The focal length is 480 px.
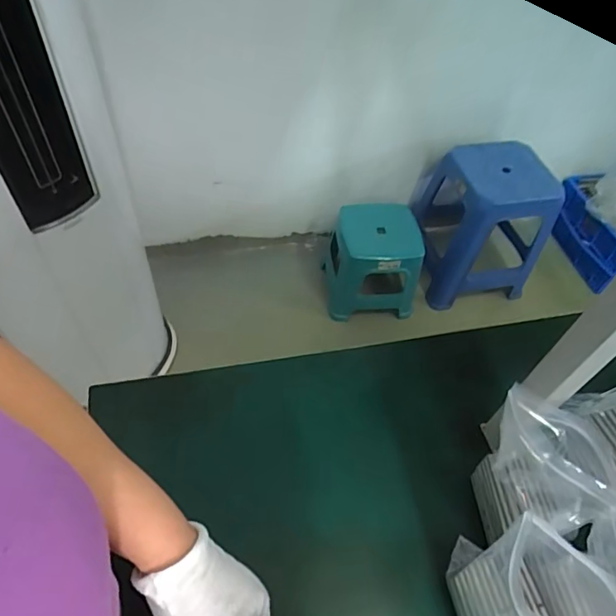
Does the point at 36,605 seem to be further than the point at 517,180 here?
No

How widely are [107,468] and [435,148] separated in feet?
4.454

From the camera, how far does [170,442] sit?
20.87 inches

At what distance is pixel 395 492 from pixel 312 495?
3.49 inches

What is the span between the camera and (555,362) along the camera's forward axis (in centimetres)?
41.3

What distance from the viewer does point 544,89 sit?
1216mm

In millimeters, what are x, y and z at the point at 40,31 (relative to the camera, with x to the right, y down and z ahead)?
(-464, -480, 828)

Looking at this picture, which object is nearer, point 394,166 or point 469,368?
point 469,368

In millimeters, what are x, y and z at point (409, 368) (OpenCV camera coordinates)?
(121, 73, 570)

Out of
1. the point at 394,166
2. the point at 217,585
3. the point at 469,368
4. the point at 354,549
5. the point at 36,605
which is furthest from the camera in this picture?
the point at 394,166

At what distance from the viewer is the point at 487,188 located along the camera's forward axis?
1262mm

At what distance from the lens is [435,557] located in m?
0.465

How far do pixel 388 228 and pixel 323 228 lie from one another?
0.326 m

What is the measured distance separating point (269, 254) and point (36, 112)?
87.1 cm

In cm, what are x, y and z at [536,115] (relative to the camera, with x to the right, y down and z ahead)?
(62.2, -52.3, 129.8)

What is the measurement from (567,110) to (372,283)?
69.8cm

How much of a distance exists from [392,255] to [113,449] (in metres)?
1.049

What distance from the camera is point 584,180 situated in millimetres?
1456

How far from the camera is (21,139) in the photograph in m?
0.791

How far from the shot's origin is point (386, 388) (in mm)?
561

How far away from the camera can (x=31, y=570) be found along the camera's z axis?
191mm

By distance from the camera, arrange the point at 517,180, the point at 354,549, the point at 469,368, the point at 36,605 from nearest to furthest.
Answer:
the point at 36,605 → the point at 354,549 → the point at 469,368 → the point at 517,180
